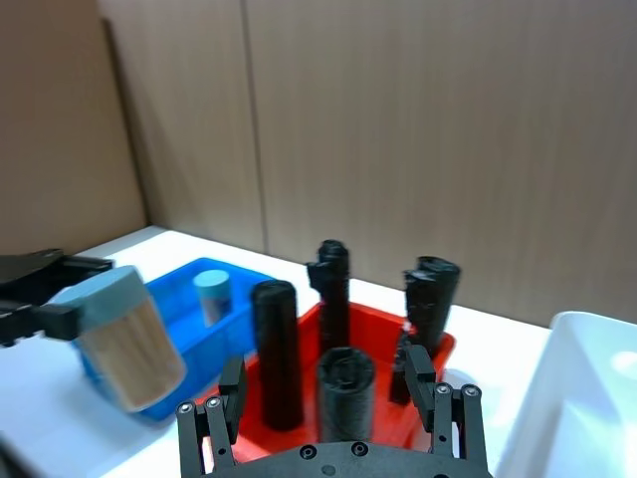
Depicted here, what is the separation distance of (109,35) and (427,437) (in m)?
0.954

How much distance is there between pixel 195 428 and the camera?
0.421ft

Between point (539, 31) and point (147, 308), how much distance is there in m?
0.505

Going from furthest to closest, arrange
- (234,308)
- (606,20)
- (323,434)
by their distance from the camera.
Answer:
1. (234,308)
2. (606,20)
3. (323,434)

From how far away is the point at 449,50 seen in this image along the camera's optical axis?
507 millimetres

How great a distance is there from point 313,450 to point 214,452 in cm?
3.1

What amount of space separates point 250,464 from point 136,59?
0.911m

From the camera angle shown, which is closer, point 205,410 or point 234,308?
point 205,410

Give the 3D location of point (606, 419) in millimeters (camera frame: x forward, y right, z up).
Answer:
(404, 301, -187)

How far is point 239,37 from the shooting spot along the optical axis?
66.8cm

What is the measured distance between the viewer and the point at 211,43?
702mm

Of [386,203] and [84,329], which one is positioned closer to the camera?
[84,329]

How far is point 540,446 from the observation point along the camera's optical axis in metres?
0.381

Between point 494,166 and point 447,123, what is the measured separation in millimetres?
86

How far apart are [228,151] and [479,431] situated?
0.734 metres

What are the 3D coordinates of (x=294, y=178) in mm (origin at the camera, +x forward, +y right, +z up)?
(718, -41, 111)

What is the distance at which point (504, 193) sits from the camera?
533 millimetres

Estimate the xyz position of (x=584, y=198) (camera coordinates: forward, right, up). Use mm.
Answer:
(484, 334, 51)

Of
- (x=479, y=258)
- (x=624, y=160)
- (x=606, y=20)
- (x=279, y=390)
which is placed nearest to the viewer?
(x=279, y=390)

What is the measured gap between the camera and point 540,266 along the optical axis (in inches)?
21.26

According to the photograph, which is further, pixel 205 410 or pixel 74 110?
pixel 74 110

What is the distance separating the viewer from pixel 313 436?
0.403 meters

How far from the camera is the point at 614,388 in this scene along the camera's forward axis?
0.395 metres
